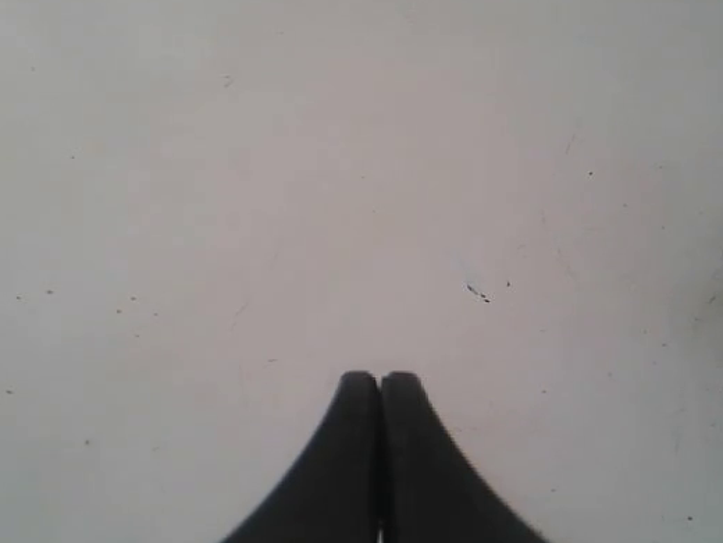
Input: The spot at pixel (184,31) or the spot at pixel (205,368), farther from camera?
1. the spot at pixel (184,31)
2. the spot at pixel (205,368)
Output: 1. the spot at pixel (184,31)
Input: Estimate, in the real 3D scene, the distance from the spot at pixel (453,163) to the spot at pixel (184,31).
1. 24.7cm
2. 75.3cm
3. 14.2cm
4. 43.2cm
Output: 1. 24.7cm
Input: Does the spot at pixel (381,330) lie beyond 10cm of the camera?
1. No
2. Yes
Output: 2. Yes
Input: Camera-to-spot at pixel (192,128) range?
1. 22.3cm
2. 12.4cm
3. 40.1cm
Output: 3. 40.1cm
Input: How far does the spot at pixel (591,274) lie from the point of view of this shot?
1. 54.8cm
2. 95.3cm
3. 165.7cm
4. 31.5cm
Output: 4. 31.5cm
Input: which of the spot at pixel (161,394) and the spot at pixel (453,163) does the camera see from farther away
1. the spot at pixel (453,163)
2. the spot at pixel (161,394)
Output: 1. the spot at pixel (453,163)
